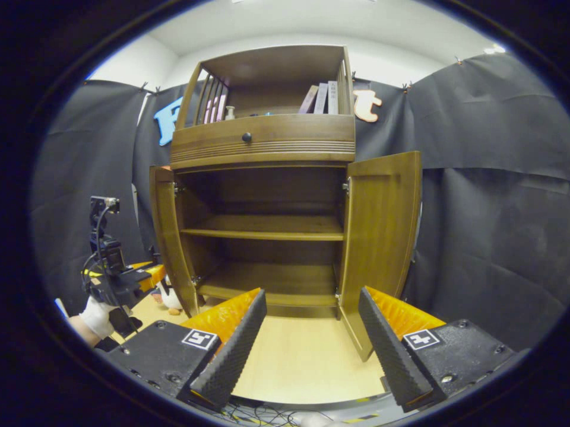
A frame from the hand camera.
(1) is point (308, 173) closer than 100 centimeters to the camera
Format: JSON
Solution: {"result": true}
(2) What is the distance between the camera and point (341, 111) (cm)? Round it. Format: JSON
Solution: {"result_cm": 60}
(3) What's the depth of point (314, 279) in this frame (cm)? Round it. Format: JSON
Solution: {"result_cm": 76}
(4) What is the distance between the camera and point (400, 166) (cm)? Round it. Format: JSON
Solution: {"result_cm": 22}
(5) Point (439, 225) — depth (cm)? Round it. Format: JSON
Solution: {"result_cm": 77}
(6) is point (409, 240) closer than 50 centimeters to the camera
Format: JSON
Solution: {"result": true}
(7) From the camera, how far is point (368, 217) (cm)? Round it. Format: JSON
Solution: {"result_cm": 35}
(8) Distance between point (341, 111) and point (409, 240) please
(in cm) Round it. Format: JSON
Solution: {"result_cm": 63}
